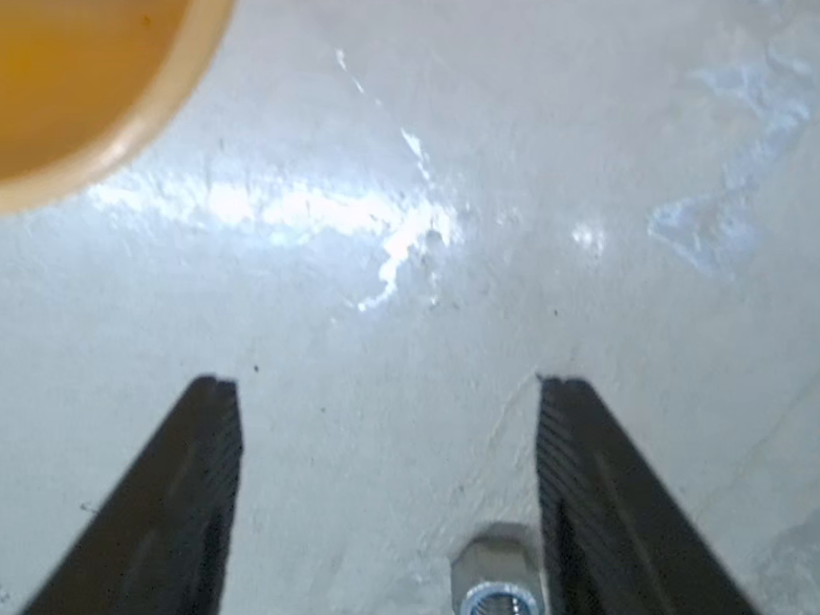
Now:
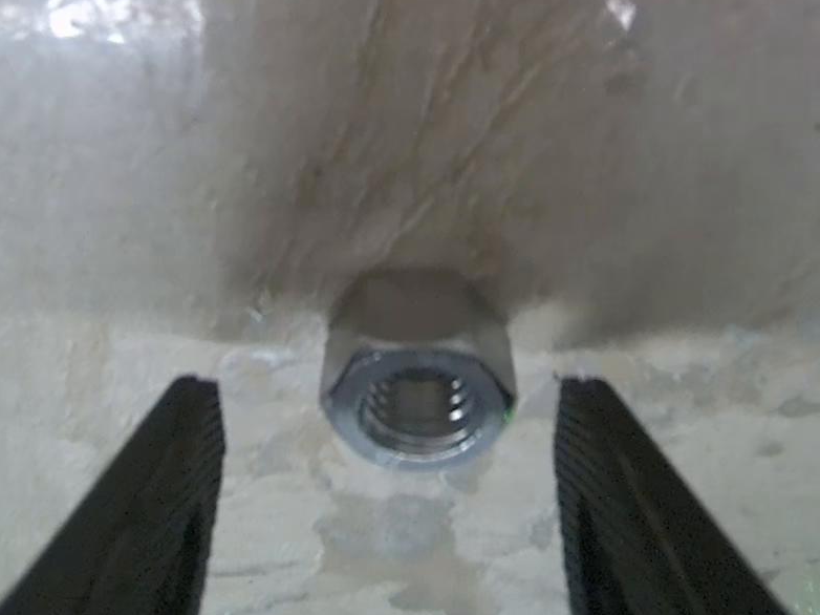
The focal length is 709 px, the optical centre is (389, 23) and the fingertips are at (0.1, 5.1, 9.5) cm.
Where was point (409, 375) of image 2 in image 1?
[494, 596]
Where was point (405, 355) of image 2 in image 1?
[495, 588]
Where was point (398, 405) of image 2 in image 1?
[486, 614]
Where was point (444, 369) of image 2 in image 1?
[511, 593]
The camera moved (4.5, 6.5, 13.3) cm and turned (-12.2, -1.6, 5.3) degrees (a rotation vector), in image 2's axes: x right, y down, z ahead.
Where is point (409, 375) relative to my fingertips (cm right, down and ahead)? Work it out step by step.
Same point in image 1: (494, 596)
Lens distortion: small
With the camera's turn undone = (494, 596) rotated by (12.2, 1.6, -5.3) degrees = (539, 372)
Parallax in x = 539 - 409 = 130 px
Pixels from centre = 539 - 389 = 150 px
Depth = (focal length * move right - pixels from centre * move ahead) / parallax = (709 * 4.5 - 150 * 13.3) / 130 = (3190.5 - 1995) / 130 = 1195.5 / 130 = 9.2 cm
Right of the camera: about 0.3 cm
Down from the camera: about 4.2 cm
Offset = (right, down, depth) - fingertips = (0.3, 4.2, 9.2) - (0.1, 5.1, 9.5) = (0.2, -0.9, -0.3) cm
Between the fingers? yes
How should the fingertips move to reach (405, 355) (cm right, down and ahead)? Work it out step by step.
Same point in image 1: (495, 588)
Lens distortion: small
With the camera's turn undone = (495, 588) rotated by (12.2, 1.6, -5.3) degrees = (540, 365)
Parallax in x = 540 - 405 = 135 px
Pixels from centre = 540 - 389 = 151 px
Depth = (focal length * move right - pixels from centre * move ahead) / parallax = (709 * 4.5 - 151 * 13.3) / 135 = (3190.5 - 2008.3) / 135 = 1182.2 / 135 = 8.8 cm
Right of the camera: about 0.2 cm
Down from the camera: about 3.8 cm
Offset = (right, down, depth) - fingertips = (0.2, 3.8, 8.8) - (0.1, 5.1, 9.5) = (0.1, -1.3, -0.7) cm
Between the fingers? maybe
